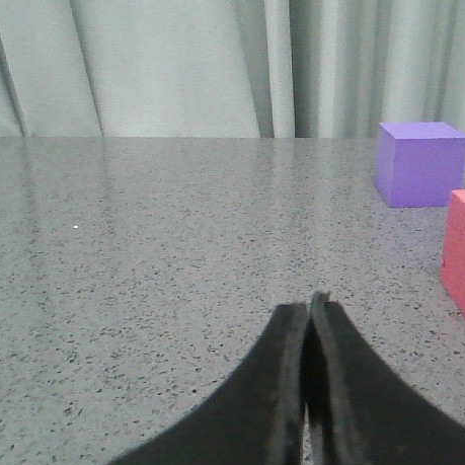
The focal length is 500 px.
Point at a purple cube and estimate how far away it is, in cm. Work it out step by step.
Location: (421, 156)
Edge pixels: (376, 164), (464, 164)
Span in pixels = 464 - 376 = 88 px
Actual span: about 7.7 cm
Distance = focal length * actual span / span in pixels = 500 * 7.7 / 88 = 43.8 cm
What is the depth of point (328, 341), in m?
0.097
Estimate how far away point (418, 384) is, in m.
0.224
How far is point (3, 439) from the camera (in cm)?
19.4
